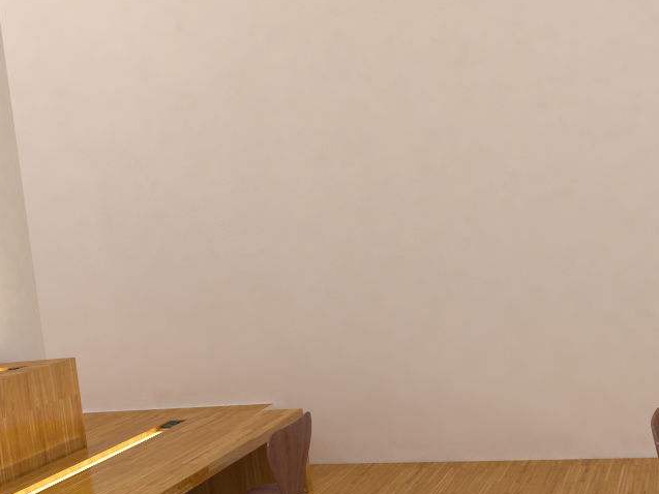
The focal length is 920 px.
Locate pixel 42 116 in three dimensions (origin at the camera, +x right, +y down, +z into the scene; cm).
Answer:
(-190, -87, 602)

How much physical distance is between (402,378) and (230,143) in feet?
5.69

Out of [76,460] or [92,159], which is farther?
[92,159]

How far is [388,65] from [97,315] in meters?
2.51

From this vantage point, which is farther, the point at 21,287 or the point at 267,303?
the point at 267,303

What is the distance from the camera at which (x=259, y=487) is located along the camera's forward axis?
368 centimetres

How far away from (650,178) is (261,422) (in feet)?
7.60

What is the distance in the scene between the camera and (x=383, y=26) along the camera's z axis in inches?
201

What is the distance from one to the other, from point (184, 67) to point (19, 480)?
2.95 m

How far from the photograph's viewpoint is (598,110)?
15.5 ft

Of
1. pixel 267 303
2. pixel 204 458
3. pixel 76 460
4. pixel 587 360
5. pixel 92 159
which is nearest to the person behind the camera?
pixel 204 458

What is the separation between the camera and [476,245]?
5011mm

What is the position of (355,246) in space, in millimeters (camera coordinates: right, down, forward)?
(147, -4, 5271)

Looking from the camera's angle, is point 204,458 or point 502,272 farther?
point 502,272

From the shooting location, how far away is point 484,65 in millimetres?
4923

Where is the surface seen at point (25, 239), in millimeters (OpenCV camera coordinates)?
(-1444, -37, 4307)

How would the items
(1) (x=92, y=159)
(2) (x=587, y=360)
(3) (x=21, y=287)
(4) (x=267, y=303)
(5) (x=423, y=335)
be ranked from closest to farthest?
(3) (x=21, y=287)
(2) (x=587, y=360)
(5) (x=423, y=335)
(4) (x=267, y=303)
(1) (x=92, y=159)

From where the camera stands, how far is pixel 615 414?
4.81m

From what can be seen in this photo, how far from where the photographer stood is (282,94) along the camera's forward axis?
5368 mm

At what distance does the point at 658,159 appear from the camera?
4.64 meters

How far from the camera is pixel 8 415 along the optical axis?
137 inches

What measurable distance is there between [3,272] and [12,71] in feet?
7.85

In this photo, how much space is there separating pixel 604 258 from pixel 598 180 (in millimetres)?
406
